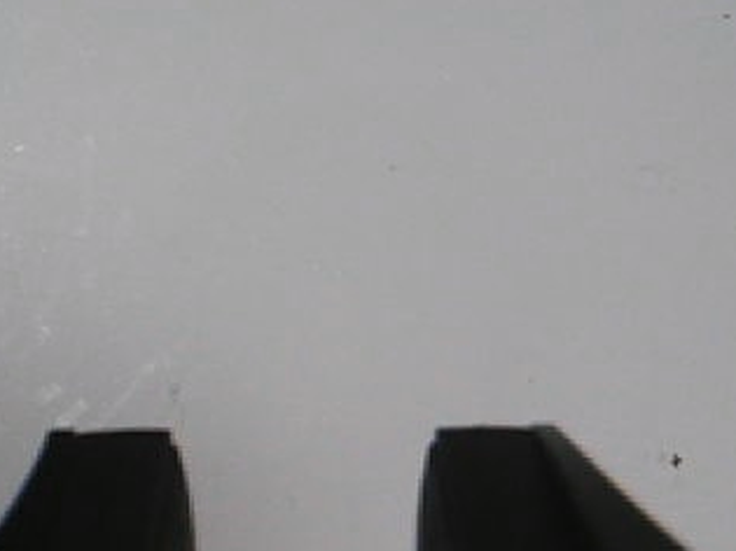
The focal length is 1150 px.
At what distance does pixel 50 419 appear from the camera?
1.065ft

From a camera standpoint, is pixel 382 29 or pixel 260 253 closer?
pixel 260 253

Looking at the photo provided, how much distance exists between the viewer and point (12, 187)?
1.154 feet

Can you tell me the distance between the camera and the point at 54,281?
34.2 centimetres

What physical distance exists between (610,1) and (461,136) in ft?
0.286

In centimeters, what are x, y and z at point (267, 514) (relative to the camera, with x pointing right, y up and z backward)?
(-2.8, -6.7, -32.6)

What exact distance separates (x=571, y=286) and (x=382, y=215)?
0.210ft

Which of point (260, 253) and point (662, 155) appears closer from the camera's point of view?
point (260, 253)

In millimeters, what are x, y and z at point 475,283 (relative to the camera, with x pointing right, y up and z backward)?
(34, -2, -369)

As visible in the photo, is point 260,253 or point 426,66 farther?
point 426,66

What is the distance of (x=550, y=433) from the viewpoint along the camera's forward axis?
115 mm

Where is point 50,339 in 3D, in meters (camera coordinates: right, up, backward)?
(-0.093, -0.019, -0.334)

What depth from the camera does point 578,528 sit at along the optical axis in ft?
0.322

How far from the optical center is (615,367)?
0.366 meters

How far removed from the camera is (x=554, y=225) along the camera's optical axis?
383 mm

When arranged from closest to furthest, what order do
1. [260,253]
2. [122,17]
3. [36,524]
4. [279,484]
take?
1. [36,524]
2. [279,484]
3. [260,253]
4. [122,17]

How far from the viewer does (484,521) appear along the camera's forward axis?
0.334ft

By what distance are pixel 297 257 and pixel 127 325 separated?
0.057 meters

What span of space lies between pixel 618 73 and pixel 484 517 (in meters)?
0.335

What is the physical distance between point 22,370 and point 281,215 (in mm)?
94

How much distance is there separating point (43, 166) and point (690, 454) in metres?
0.217

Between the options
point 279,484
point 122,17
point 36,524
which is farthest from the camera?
point 122,17

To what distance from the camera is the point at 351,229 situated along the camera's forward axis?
36.8 cm
